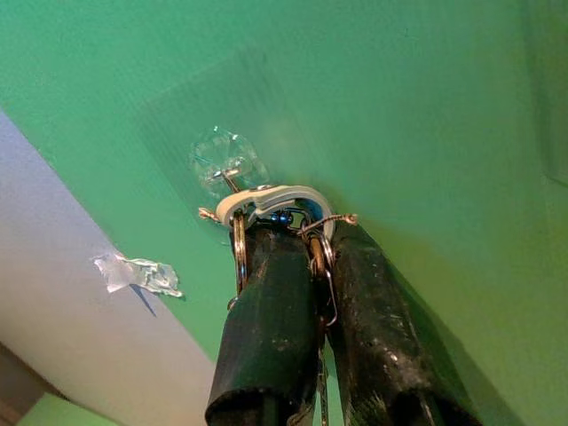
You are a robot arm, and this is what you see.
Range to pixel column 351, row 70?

Approximately 8 centimetres

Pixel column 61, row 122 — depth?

Approximately 13 centimetres

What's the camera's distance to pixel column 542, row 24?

Approximately 6 centimetres

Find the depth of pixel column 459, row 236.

Approximately 9 centimetres

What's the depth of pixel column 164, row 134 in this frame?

Approximately 11 centimetres

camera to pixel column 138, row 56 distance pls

Approximately 10 centimetres

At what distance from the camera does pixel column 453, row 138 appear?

Approximately 8 centimetres

